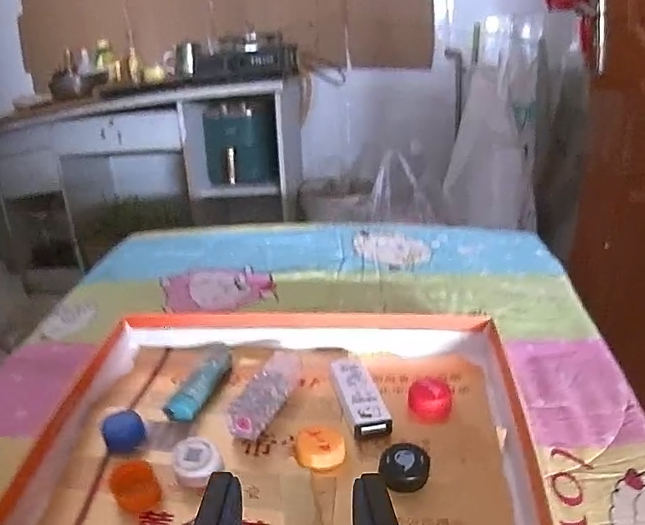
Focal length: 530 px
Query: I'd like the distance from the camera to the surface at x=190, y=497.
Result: 0.275 metres.
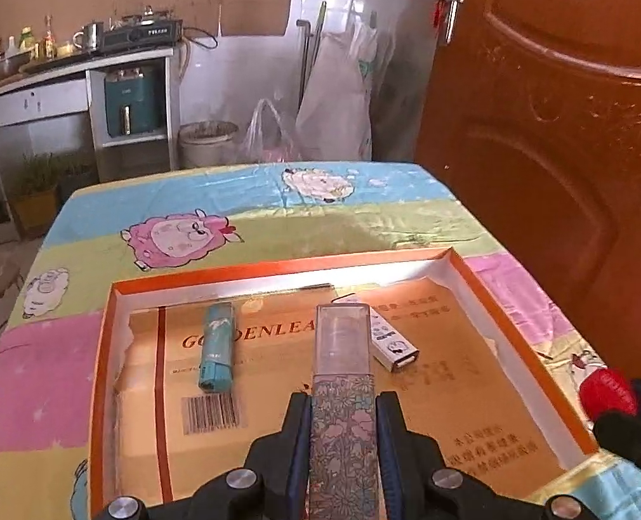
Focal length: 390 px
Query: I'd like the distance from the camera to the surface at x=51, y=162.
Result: 1.484 metres.
